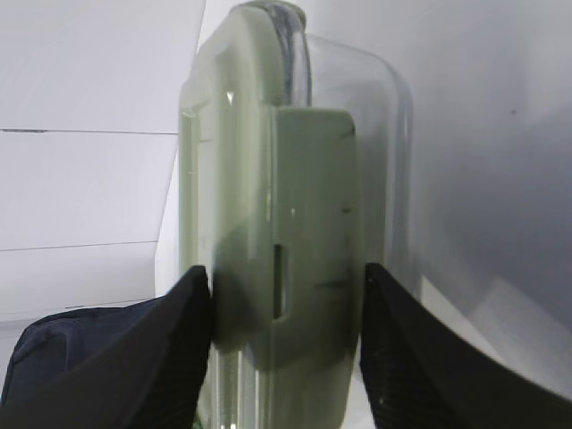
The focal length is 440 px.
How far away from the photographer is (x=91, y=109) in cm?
54.2

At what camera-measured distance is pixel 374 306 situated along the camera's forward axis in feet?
0.323

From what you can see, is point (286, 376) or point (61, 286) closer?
point (286, 376)

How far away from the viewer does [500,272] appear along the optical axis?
0.108m

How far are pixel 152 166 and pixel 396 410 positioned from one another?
2.124 feet

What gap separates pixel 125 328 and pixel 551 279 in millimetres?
466

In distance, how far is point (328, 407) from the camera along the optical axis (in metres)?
0.108

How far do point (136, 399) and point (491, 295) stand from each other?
0.288 ft

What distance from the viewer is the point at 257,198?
0.092 m

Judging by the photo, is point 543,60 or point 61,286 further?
point 61,286

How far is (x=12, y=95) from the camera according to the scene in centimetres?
49.6

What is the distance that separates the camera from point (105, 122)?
0.568 metres

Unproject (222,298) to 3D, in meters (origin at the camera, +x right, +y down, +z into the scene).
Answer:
(-0.016, 0.025, 0.109)

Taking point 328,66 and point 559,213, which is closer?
point 559,213

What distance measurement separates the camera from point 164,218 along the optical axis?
804mm

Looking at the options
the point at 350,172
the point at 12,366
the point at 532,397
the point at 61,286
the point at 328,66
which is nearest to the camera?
the point at 532,397

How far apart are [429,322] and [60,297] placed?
3.929 feet

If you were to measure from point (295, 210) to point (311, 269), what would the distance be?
14 mm

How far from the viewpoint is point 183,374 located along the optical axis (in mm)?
87

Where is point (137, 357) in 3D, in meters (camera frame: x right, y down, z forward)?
(-0.025, 0.027, 0.074)

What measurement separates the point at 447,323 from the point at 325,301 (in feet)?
0.160

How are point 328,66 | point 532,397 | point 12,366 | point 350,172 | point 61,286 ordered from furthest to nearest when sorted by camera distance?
point 61,286
point 12,366
point 328,66
point 350,172
point 532,397

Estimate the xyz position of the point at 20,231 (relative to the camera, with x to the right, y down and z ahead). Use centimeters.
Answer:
(-46.8, 5.7, 77.2)
